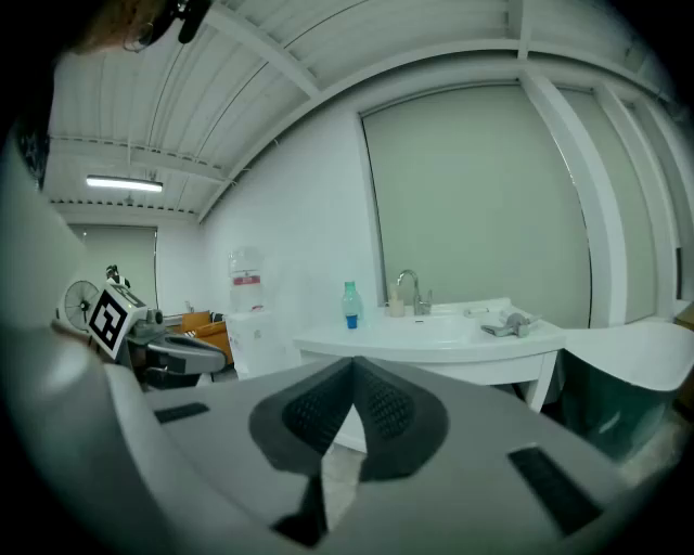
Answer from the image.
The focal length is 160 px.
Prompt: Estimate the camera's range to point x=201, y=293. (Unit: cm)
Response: Roughly 312.5 cm

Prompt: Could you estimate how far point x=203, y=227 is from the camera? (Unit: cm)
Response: Roughly 307.2 cm

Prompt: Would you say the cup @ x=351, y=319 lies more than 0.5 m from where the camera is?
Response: Yes

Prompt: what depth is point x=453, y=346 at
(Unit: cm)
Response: Roughly 42.7 cm

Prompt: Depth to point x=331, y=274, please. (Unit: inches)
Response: Roughly 47.7 in

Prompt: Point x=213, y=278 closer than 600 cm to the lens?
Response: Yes

